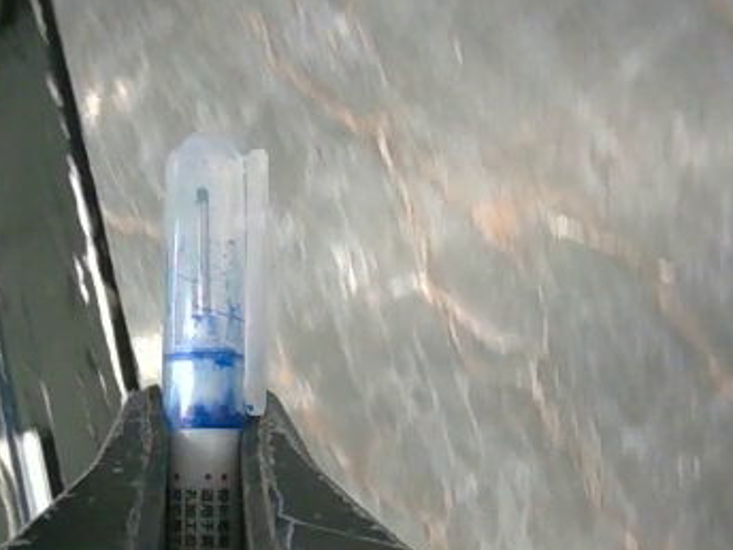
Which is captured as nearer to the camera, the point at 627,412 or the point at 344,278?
the point at 627,412

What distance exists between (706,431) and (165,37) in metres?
0.207

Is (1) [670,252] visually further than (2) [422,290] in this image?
No

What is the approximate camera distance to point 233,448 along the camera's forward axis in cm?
11.4

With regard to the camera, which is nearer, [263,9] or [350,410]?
[350,410]

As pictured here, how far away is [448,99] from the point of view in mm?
262

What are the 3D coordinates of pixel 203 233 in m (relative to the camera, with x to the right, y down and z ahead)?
(-0.024, -0.006, 0.130)

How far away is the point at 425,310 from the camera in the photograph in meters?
0.261

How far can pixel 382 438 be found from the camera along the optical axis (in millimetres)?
265

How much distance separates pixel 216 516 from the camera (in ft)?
0.338

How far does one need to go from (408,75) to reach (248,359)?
0.159m

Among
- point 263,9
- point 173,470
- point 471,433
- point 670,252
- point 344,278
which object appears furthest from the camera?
point 263,9

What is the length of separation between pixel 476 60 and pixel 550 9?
2.2 cm

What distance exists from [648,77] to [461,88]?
4.8 cm

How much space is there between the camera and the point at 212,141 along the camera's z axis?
300 mm

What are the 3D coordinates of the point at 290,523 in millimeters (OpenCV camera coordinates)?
(-8, 24, 90)

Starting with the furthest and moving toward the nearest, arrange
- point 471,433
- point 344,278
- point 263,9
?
point 263,9 → point 344,278 → point 471,433

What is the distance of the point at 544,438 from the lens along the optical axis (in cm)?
24.3

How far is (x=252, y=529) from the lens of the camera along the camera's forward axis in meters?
0.092

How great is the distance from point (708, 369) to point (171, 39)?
0.197 meters

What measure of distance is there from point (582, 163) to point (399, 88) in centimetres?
5.7

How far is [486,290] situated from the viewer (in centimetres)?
25.3

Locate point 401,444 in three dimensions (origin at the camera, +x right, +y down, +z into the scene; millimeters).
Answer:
(9, 48, 262)
